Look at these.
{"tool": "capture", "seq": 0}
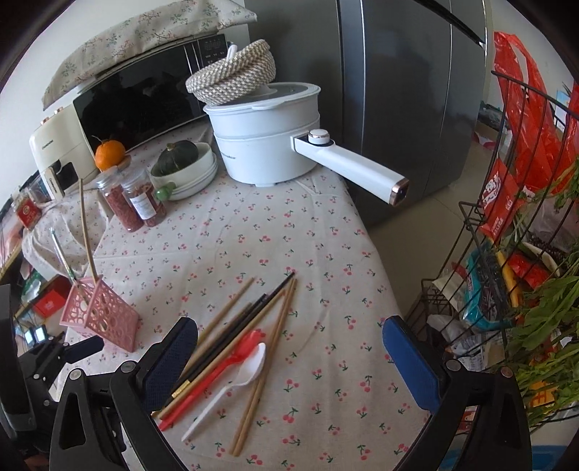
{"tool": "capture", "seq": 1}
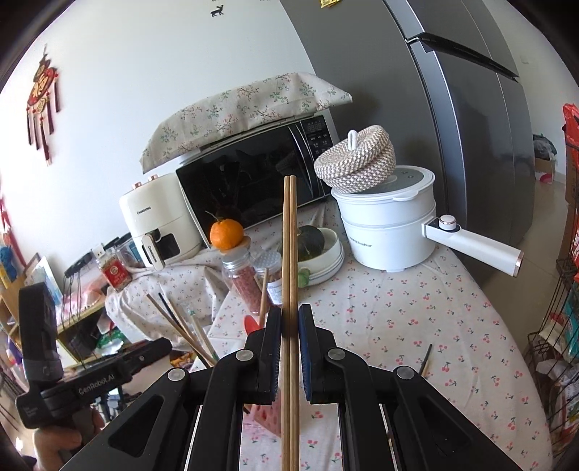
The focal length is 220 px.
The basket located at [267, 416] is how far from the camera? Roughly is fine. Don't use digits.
Twenty-one centimetres
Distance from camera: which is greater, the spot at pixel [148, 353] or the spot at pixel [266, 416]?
The spot at pixel [266, 416]
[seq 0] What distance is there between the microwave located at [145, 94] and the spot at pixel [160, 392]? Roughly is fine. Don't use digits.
Sixty-five centimetres
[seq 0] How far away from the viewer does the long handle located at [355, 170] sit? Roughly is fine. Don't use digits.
Twenty-eight centimetres
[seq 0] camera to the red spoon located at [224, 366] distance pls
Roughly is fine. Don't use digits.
Twenty-three centimetres
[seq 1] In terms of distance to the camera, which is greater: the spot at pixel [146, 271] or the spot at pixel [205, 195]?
The spot at pixel [146, 271]
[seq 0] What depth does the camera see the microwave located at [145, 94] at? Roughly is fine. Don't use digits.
Thirty-seven centimetres
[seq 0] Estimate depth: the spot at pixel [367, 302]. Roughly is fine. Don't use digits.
Twenty-six centimetres
